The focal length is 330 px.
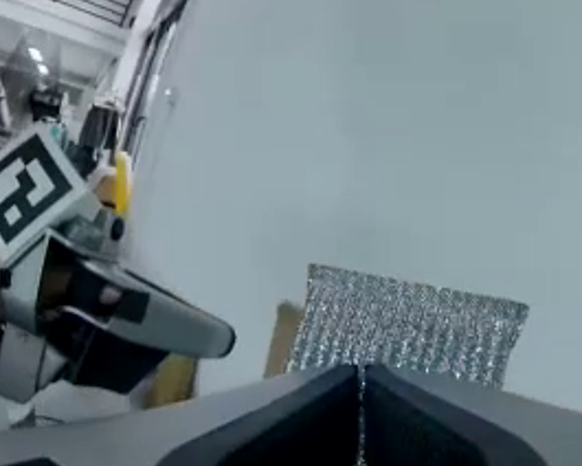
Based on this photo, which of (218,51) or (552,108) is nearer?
(552,108)

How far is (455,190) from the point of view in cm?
43.3

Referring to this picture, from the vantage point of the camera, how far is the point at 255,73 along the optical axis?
3.061 ft

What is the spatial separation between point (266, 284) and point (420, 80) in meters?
0.54

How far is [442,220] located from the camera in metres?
0.45

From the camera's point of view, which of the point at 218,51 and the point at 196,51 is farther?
the point at 196,51

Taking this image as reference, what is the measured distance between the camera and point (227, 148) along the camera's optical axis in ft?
3.29

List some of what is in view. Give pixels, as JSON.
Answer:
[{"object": "scrubber", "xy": [407, 319]}]

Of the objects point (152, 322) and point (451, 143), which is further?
point (451, 143)

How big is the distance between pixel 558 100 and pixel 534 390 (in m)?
0.38

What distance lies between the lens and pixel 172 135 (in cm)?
144.4

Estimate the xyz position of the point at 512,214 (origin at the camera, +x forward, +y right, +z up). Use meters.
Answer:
(0.365, 0.283, 0.020)

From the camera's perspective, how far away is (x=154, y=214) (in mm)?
1466

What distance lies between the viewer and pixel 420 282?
18.37 inches

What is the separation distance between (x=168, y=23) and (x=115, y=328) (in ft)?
13.24

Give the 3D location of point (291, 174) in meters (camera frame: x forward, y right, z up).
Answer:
(0.740, -0.002, 0.129)

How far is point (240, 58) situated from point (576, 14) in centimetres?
97.6

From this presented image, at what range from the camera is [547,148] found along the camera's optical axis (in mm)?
331
